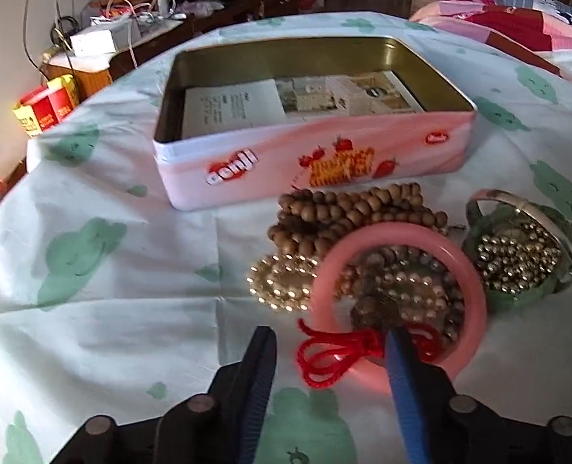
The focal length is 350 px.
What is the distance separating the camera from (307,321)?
149mm

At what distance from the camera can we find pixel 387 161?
202 millimetres

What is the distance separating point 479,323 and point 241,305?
4.14 inches

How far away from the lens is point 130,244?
17.4 centimetres

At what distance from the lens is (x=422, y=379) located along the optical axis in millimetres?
83

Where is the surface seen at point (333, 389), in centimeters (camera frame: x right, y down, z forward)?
(1.7, 6.1, 12.6)

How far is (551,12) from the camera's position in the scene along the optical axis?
81.6 cm

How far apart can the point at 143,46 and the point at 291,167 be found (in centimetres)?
113.1

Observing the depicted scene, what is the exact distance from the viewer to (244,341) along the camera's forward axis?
140mm

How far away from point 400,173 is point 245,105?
0.463 ft

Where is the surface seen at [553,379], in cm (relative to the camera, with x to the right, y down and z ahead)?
(12.2, 6.9, 11.8)

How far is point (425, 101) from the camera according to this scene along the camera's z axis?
0.258 metres

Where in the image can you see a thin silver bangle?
(502, 198)

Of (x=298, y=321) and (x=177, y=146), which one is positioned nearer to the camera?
(x=298, y=321)

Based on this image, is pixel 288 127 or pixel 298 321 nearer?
pixel 298 321

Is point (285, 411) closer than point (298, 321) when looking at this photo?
Yes

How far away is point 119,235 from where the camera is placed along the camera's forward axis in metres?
0.177

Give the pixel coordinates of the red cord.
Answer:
[325, 362]

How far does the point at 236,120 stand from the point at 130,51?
1.005m

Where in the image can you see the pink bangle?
(461, 277)

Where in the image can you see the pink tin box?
[314,165]
